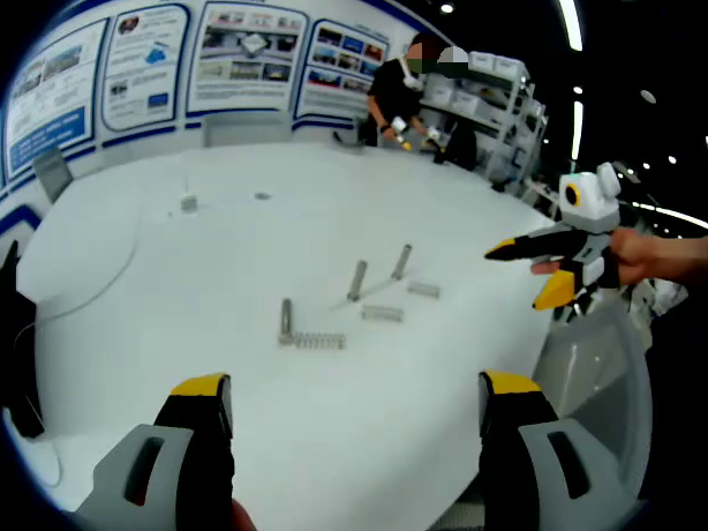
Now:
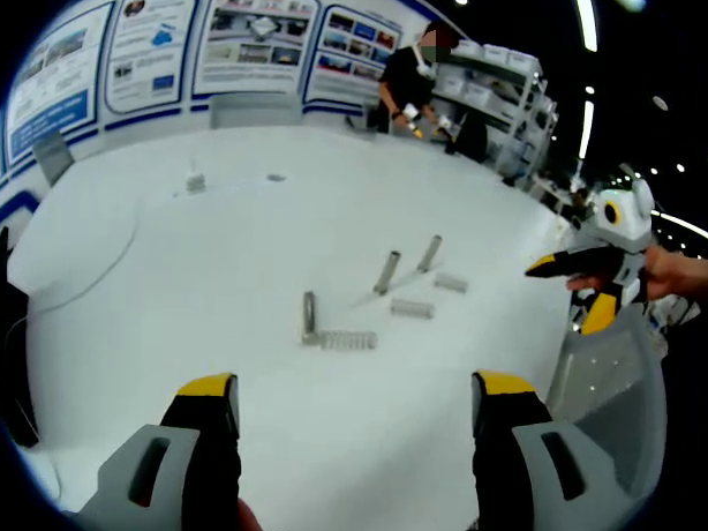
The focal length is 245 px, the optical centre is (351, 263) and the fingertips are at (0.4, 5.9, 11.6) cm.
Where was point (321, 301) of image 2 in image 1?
[297, 307]
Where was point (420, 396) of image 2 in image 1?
[387, 392]
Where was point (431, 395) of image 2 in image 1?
[399, 392]
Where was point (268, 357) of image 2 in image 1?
[249, 356]
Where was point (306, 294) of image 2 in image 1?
[284, 301]
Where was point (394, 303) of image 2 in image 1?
[365, 308]
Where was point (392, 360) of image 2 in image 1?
[362, 360]
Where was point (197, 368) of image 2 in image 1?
[188, 370]
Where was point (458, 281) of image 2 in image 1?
[431, 287]
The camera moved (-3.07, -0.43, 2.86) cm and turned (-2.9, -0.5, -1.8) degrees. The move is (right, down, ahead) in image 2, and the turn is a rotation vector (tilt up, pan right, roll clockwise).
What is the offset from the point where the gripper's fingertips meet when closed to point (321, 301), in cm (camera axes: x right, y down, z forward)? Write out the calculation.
In image 1: (297, 307)
Lens distortion: small
Without the rotation = (297, 307) rotated by (2.9, 0.5, 1.8) degrees = (298, 293)
Disparity in x = 298 - 321 = -23 px
Pixels from centre = 298 - 351 = -53 px
Depth = (focal length * move right - pixels from centre * move ahead) / disparity = (245 * (-3.07) - (-53) * 2.86) / (-23) = (-752.15 - (-151.58)) / (-23) = -600.57 / (-23) = 26.1 cm
Right of the camera ≈ -3.2 cm
Down from the camera ≈ 4.2 cm
From the fingertips = (right, down, depth) - fingertips = (-3.2, 4.2, 26.1) - (0.4, 5.9, 11.6) = (-3.6, -1.7, 14.5) cm
Between the fingers? no
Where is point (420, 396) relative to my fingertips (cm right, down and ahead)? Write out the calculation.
In image 1: (387, 392)
Lens distortion: too large to triangulate
Estimated depth ≈ 19.7 cm
Right of the camera ≈ 6.4 cm
Down from the camera ≈ 12.4 cm
From the fingertips = (right, down, depth) - fingertips = (6.4, 12.4, 19.7) - (0.4, 5.9, 11.6) = (6.0, 6.5, 8.1) cm
Between the fingers? no
